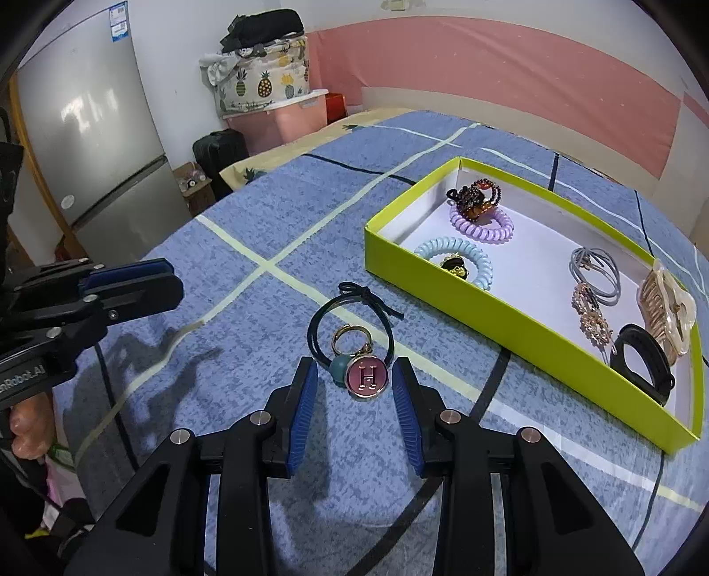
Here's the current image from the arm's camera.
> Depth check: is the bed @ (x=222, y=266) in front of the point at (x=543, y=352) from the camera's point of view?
No
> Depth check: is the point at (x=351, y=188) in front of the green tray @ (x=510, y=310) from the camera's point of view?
No
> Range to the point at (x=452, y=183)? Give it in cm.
22.4 centimeters
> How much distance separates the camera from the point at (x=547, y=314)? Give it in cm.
14.0 centimeters
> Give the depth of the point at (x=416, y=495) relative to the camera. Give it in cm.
9.1 centimeters
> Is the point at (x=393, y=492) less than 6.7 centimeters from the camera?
No
